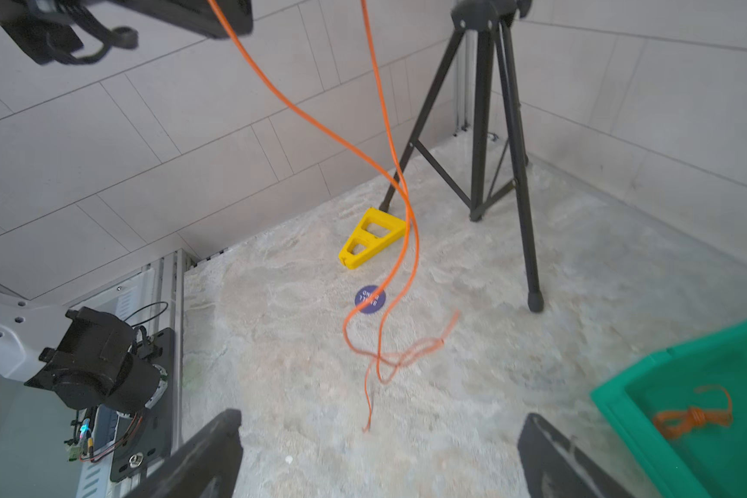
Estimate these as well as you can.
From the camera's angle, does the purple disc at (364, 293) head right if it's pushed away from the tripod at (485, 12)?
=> no
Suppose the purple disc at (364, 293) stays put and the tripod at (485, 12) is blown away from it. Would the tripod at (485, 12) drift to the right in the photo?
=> yes
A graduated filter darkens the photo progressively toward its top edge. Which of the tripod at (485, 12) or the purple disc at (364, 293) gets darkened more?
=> the tripod
